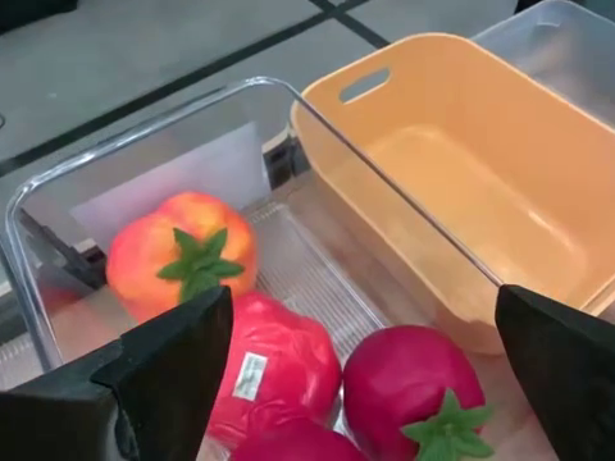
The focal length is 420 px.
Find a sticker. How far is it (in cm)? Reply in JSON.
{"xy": [253, 369], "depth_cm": 18.3}
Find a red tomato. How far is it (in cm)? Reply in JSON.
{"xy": [281, 378], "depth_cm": 18.2}
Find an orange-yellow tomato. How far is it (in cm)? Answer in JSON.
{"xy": [145, 249], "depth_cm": 20.9}
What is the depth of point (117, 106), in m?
1.62
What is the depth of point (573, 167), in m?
0.27
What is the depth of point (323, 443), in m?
0.15
